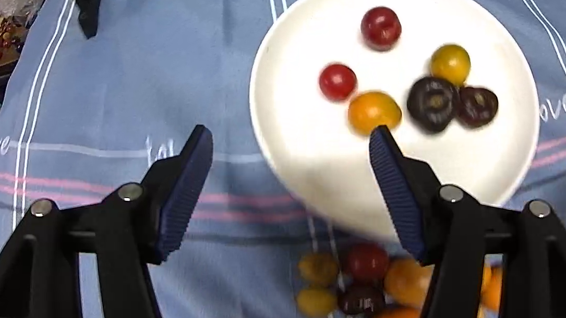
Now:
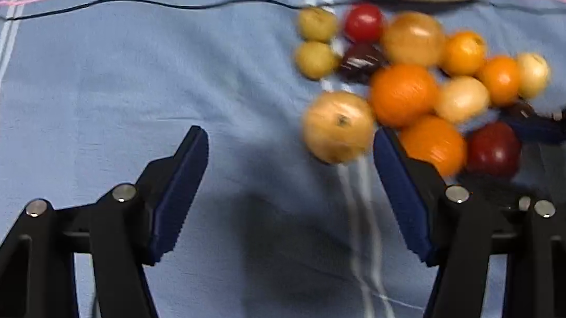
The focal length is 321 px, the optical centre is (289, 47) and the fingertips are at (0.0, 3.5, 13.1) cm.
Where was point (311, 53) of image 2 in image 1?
[312, 297]
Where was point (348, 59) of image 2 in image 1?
[349, 296]
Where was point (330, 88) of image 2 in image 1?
out of view
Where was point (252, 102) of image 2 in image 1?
out of view
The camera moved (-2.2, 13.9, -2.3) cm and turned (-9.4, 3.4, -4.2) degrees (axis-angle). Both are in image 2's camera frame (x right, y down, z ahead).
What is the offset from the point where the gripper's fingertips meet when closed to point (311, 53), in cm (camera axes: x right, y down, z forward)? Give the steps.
Match in image 1: (312, 297)
Lens distortion: too large to triangulate
Depth ≈ 21.3 cm
Right of the camera = (x - centre x) * depth / focal length = (311 - 289) * 21.3 / 321 = 1.5 cm
Down from the camera = (y - centre y) * depth / focal length = (53 - 47) * 21.3 / 321 = 0.4 cm
Offset = (right, down, depth) - fingertips = (1.5, 0.4, 21.3) - (0.0, 3.5, 13.1) = (1.5, -3.1, 8.2) cm
If I closed now, would that point be between the fingertips? no
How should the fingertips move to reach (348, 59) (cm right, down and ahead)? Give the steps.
Match in image 1: (349, 296)
Lens distortion: too large to triangulate
Depth ≈ 21.3 cm
Right of the camera = (x - centre x) * depth / focal length = (348 - 289) * 21.3 / 321 = 3.9 cm
Down from the camera = (y - centre y) * depth / focal length = (59 - 47) * 21.3 / 321 = 0.8 cm
Offset = (right, down, depth) - fingertips = (3.9, 0.8, 21.3) - (0.0, 3.5, 13.1) = (3.9, -2.7, 8.2) cm
If I closed now, would that point be between the fingertips? no
